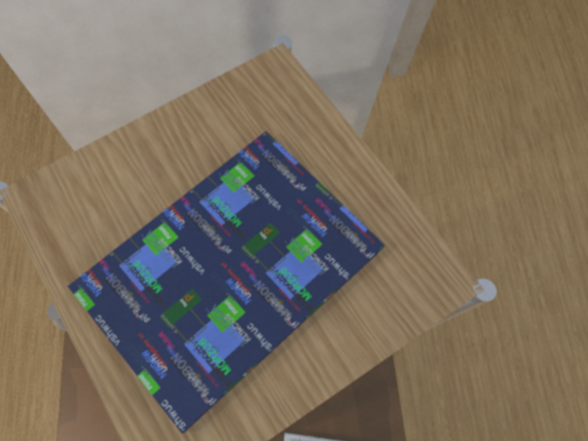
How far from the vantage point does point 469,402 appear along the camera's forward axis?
5.263ft

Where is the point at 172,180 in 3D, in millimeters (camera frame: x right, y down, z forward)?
(-113, -37, 434)

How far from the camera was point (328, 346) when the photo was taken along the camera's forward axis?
1.268 feet

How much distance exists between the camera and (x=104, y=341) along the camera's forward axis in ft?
1.236

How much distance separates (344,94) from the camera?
0.910 m

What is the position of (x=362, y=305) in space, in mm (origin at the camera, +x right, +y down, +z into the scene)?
(58, 72, 401)

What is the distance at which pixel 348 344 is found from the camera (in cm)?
38.8

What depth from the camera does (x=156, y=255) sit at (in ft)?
1.291

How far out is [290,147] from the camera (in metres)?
0.453

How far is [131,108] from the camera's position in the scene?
0.879 m

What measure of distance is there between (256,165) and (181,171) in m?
0.072

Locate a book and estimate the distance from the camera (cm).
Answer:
(224, 276), 39.0 cm
